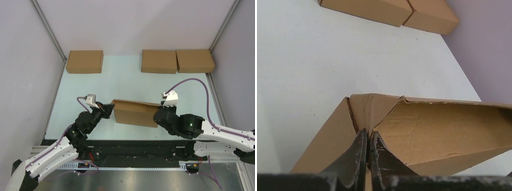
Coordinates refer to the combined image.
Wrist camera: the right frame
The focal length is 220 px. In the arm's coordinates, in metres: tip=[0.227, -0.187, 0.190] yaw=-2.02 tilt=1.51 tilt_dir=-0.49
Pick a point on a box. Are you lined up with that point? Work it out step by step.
Box: pixel (442, 128)
Where the gripper would land, going straight down: (368, 136)
Error right in the image ≈ 0.099 m
Error up in the image ≈ 0.044 m
Image right, in the arm's axes = (cos(yaw), sin(yaw)) = (cos(-2.02), sin(-2.02)) = (-0.434, -0.901)
Image up, in the arm's axes = (-sin(yaw), cos(yaw)) = (0.901, -0.434)
Move = error right × image right + error up × image up = 0.099 × (-0.434, -0.901) + 0.044 × (0.901, -0.434) = (-0.003, -0.108) m
New position = tip + move = (0.227, -0.187) + (-0.003, -0.108) = (0.224, -0.295) m
Distance to move = √((-0.003)² + (-0.108)²) = 0.108 m
Lined up (within 0.02 m)? 0.108 ≥ 0.02, so no
